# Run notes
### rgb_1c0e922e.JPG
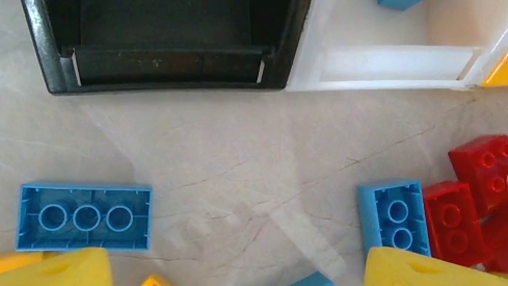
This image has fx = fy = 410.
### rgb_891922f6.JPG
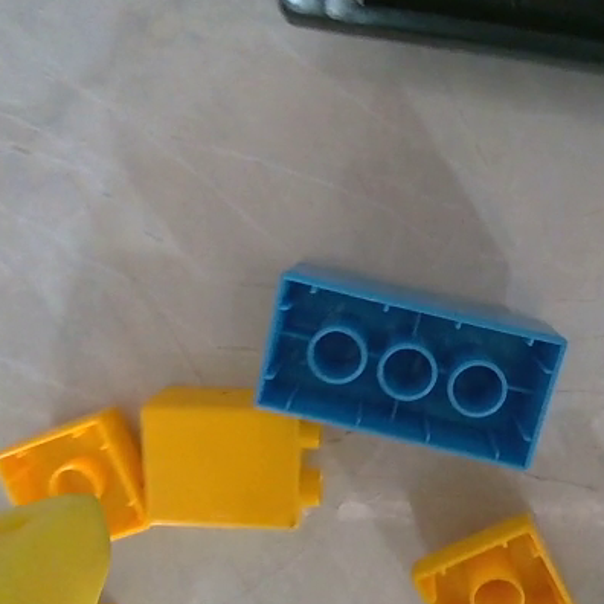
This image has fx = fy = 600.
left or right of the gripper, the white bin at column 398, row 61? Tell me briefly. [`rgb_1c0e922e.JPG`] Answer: Easy: right.
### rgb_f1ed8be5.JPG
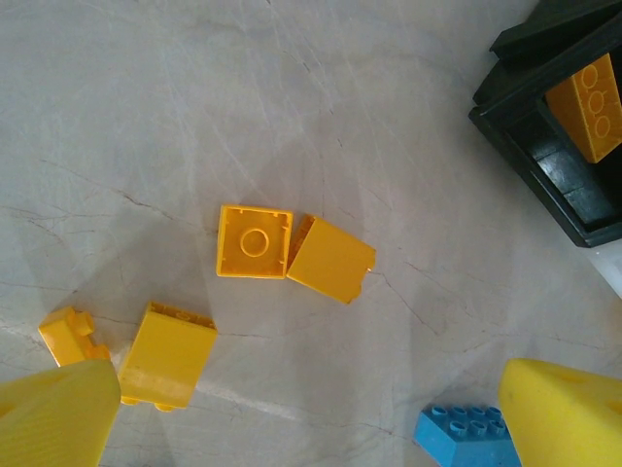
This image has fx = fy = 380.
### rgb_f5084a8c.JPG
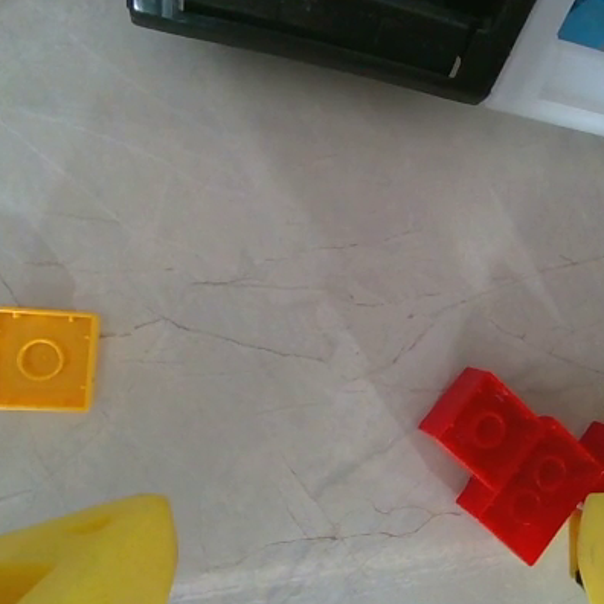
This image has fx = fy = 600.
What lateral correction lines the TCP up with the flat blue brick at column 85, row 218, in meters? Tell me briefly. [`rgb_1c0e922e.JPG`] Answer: It comes to 0.076 meters left.
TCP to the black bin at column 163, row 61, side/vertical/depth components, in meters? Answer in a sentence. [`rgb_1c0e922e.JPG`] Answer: 0.035 meters left, 0.008 meters up and 0.122 meters forward to get there.
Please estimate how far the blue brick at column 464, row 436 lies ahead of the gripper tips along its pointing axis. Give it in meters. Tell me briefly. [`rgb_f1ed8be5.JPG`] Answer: 0.077 meters.
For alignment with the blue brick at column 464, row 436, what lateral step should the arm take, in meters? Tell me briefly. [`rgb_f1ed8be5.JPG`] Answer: Probably 0.092 meters right.
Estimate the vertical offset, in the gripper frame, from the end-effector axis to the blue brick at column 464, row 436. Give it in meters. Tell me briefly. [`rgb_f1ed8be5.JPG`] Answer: You need 0.128 meters down.
